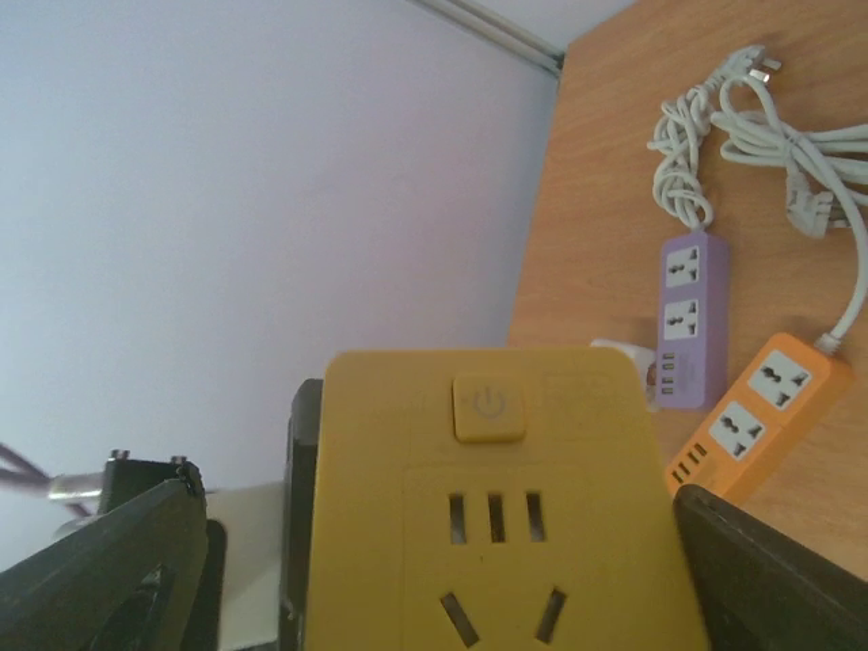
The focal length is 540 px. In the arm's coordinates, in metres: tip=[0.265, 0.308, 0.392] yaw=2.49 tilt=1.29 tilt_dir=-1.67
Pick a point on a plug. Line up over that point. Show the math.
Plug: pixel (695, 274)
Where the gripper would land: (433, 510)
Offset right in the image: about -0.141 m, after correcting for the viewing angle (in raw pixels, the point is right of the landing spot)
Offset up in the image: about 0.248 m
Image right, in the arm's axes = (cos(yaw), sin(yaw)) = (cos(2.49), sin(2.49)) = (-0.795, 0.606)
Image up, in the arm's axes = (-sin(yaw), cos(yaw)) = (-0.606, -0.795)
Move = offset right * image right + offset up * image up = -0.141 * (-0.795, 0.606) + 0.248 * (-0.606, -0.795) = (-0.038, -0.283) m
Goal = tip + move = (0.265, 0.308) + (-0.038, -0.283) = (0.227, 0.025) m
Length of the move = sqrt((-0.038)^2 + (-0.283)^2) = 0.286 m
Lined up already (within 0.02 m)? 0.286 >= 0.02, so no
